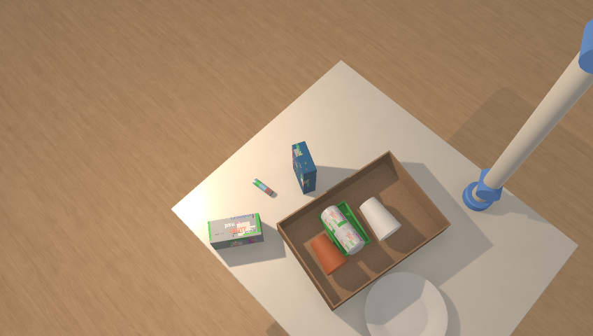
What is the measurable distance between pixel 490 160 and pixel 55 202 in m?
2.21

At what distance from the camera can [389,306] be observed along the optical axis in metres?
1.17

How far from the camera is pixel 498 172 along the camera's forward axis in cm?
108.0

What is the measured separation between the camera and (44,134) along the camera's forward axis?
94.68 inches

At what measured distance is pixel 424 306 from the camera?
3.840 feet

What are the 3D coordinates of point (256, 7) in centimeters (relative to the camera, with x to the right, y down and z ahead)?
(-23.9, -97.3, 272.6)

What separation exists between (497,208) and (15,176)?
2.27 meters

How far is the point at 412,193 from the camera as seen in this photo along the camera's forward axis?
4.193 ft

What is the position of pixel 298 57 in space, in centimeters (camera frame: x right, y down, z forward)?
(1.0, -63.1, 257.6)

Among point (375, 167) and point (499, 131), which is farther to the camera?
point (499, 131)

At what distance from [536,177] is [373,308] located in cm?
153.1

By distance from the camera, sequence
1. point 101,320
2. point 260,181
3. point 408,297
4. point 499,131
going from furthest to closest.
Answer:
point 499,131 > point 101,320 > point 260,181 > point 408,297

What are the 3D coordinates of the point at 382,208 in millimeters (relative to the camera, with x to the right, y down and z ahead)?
(231, 108, 1213)

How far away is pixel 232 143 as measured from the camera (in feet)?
7.77

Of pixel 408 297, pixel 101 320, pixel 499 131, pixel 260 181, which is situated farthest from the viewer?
pixel 499 131

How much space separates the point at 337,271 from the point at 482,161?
1421 millimetres

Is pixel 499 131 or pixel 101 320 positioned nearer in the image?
pixel 101 320

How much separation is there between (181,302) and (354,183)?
1.17 m

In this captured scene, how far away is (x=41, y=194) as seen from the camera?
7.449ft

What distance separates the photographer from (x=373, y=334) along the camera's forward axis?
1129 mm

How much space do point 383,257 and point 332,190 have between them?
0.23 m

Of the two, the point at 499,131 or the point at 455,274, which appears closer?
the point at 455,274

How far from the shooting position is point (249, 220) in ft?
3.91
